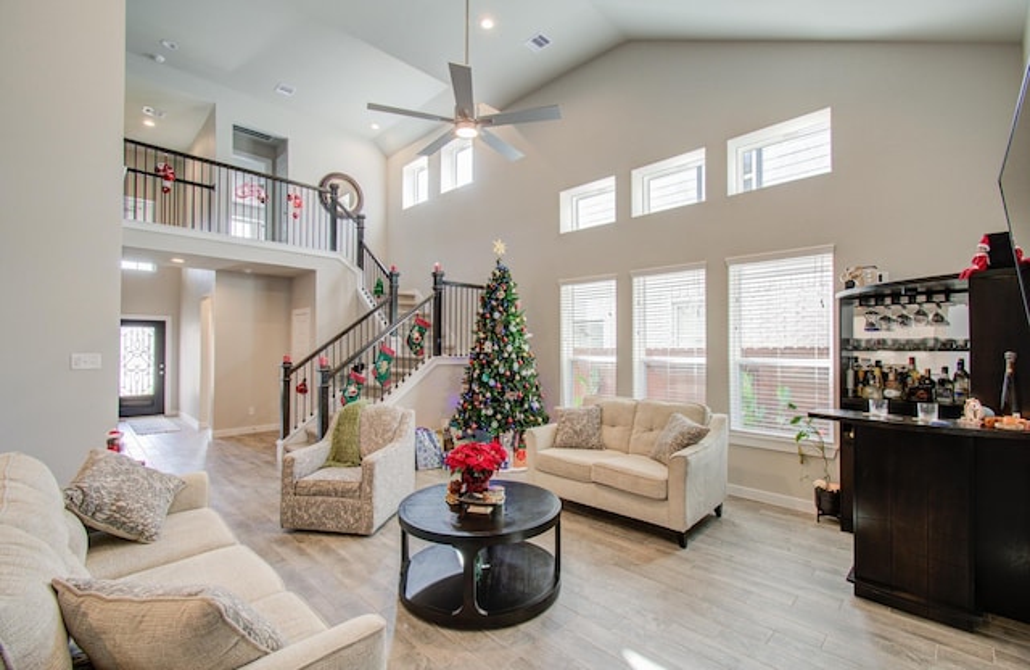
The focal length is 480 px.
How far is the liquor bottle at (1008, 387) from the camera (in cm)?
273.8
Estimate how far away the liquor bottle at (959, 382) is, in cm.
325.2
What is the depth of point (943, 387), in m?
3.328
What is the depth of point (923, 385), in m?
3.350
